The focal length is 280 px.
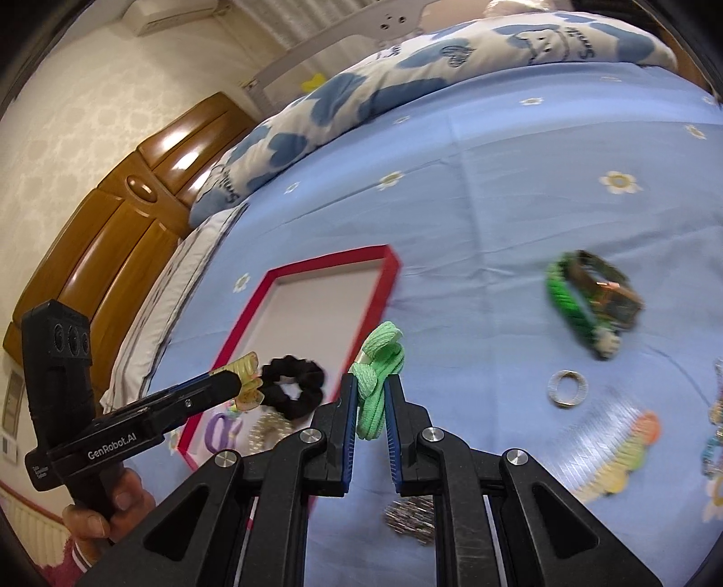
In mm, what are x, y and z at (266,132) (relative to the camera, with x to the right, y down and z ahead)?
(-361, -636, 801)

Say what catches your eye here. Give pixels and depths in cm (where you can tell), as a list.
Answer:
- light green bow tie band [377, 375]
- clip [246, 379]: 17.5 cm
- tray [253, 312]: 36.8 cm
- watch [621, 304]
- blue flowered bedsheet [520, 203]: 24.0 cm
- silver chain [409, 519]

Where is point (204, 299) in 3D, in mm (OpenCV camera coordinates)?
(-369, -24, 550)

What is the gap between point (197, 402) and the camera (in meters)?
0.141

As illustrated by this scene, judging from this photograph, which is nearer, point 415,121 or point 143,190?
point 415,121

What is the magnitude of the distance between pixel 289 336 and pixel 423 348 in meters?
0.165

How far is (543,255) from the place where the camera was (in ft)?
0.651

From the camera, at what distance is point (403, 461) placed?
70 mm

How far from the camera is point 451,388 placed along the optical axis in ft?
0.599

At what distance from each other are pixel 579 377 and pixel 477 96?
0.629m

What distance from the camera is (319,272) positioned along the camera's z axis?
347 mm

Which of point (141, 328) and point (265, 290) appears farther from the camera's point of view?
point (141, 328)

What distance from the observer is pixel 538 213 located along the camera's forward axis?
0.222 metres

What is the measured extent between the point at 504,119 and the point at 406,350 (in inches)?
16.93

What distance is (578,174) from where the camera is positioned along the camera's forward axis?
216 mm

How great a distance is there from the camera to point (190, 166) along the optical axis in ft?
3.334

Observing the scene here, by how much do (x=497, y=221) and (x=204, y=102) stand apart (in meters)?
1.750
